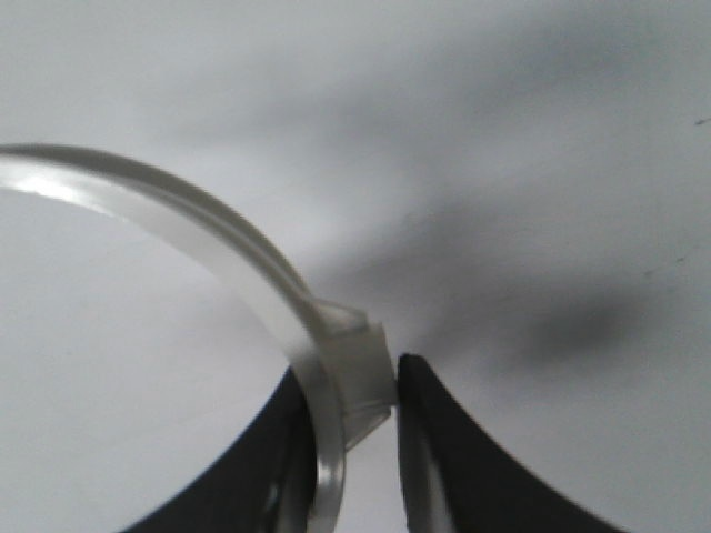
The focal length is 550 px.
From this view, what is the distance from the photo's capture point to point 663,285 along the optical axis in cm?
20.5

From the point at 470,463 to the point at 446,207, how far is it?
0.135m

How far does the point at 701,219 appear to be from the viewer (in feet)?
0.659

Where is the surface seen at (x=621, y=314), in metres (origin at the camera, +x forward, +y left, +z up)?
(0.207, -0.101, -0.023)

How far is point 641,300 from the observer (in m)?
0.206

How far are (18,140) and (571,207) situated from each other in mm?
198

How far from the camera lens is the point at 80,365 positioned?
21.0 centimetres

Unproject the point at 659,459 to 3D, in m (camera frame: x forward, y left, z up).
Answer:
(0.218, -0.122, -0.081)

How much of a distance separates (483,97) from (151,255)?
0.132m

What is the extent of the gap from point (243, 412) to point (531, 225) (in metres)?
0.130

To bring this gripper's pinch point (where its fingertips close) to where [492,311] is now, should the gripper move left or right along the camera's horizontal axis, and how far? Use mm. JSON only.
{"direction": "right", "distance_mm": 50}

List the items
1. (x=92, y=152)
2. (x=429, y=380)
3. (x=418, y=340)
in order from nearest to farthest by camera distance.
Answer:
(x=429, y=380) → (x=92, y=152) → (x=418, y=340)

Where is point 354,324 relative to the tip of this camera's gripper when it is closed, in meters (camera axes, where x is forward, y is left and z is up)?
(0.005, 0.002, 0.016)

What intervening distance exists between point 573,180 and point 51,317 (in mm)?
198

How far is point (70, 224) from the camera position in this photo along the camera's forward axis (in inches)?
7.86

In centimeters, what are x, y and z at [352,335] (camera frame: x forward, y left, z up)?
(11.2, 0.0, -1.7)

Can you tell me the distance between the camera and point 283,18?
7.34 inches

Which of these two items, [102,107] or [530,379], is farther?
[530,379]

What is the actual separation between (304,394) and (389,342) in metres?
0.116

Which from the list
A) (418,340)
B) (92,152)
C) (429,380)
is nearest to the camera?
(429,380)

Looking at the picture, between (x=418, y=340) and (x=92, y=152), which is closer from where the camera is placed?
(x=92, y=152)

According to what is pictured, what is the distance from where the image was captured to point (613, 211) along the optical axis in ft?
0.656

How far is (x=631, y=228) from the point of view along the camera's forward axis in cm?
20.1

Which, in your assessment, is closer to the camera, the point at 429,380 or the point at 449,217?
the point at 429,380

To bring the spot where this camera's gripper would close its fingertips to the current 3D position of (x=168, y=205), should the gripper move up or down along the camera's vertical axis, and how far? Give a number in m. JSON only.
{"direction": "up", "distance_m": 0.040}

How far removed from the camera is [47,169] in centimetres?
8.8

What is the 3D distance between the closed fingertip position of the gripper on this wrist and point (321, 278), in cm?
9.1
